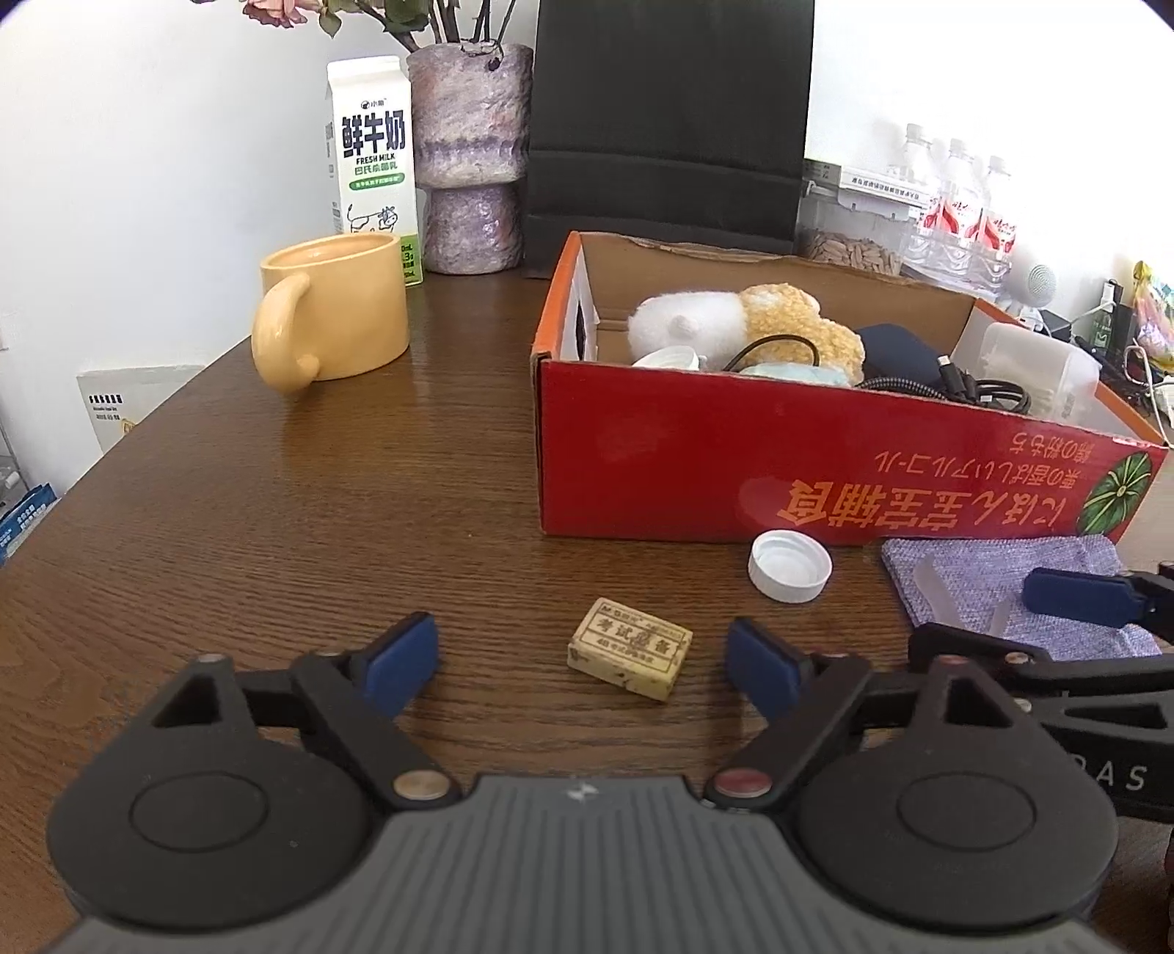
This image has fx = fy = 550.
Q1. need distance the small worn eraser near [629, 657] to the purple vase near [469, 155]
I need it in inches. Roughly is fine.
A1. 18 inches

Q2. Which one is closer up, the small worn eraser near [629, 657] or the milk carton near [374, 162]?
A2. the small worn eraser

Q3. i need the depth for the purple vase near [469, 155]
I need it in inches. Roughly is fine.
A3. 17 inches

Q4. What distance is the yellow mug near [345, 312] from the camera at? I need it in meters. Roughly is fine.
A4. 0.29 meters

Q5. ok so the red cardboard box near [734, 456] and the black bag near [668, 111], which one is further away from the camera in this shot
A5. the black bag

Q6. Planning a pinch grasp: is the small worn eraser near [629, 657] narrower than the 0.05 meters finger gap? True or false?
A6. true

